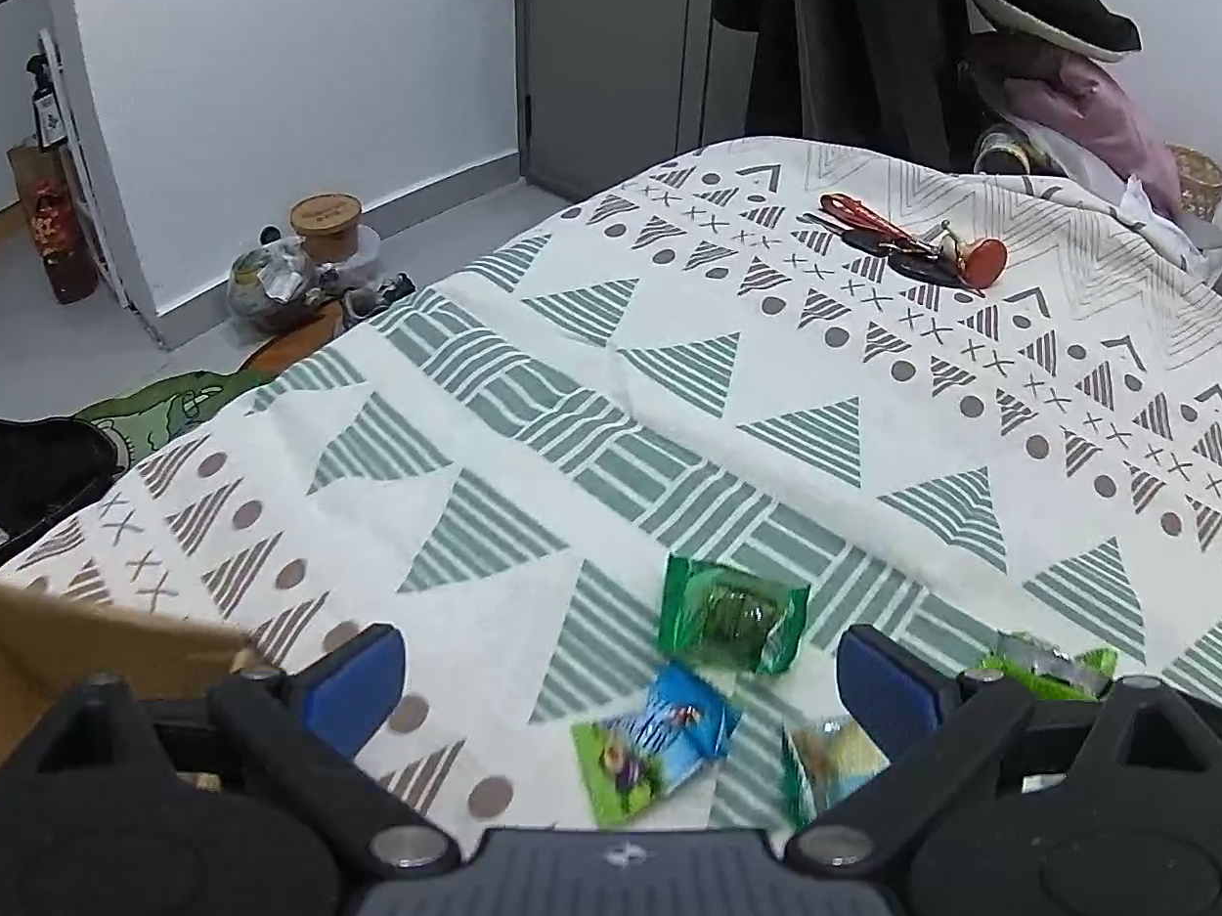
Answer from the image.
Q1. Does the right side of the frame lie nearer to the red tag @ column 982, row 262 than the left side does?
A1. yes

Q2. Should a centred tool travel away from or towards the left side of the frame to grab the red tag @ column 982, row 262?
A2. away from

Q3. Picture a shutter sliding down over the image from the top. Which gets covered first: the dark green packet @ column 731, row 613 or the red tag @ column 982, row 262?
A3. the red tag

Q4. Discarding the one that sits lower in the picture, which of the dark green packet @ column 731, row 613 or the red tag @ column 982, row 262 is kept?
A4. the red tag

